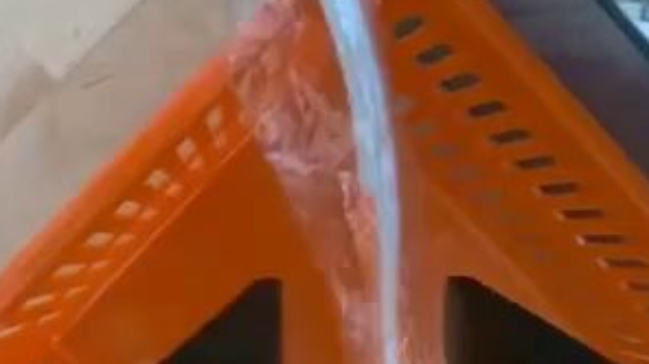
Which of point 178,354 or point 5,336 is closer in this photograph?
point 178,354

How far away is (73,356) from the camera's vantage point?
15.0cm

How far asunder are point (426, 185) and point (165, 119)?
8.0cm

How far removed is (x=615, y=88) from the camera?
101 mm

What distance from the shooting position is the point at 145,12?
0.155m

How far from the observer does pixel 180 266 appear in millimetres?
157

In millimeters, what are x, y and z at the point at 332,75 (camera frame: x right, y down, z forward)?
(1, -14, 96)

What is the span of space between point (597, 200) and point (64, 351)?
11.0 centimetres

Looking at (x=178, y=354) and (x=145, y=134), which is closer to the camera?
(x=178, y=354)

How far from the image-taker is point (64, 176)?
15.2 cm

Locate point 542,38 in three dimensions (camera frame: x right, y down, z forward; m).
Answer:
(0.031, -0.021, 0.104)

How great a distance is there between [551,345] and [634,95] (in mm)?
39

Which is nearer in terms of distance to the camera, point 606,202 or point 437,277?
point 606,202

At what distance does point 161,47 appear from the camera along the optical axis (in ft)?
0.511

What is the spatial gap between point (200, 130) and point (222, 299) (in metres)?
0.055

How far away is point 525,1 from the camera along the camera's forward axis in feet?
0.327

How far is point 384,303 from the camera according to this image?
11.1 cm

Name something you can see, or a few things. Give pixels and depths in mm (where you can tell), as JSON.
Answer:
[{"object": "clear-wrapped white plastic toothbrush", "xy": [371, 106]}, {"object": "orange perforated plastic tray", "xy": [531, 215], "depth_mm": 146}]
